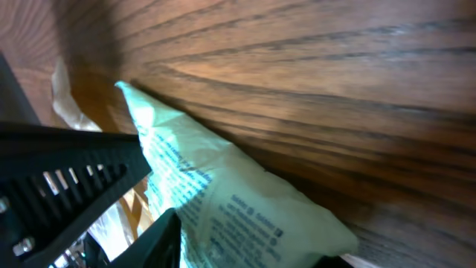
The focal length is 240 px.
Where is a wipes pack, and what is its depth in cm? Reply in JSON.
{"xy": [255, 226], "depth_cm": 7.2}
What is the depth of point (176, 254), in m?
0.09
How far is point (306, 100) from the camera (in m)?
0.07
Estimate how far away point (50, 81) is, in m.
0.24
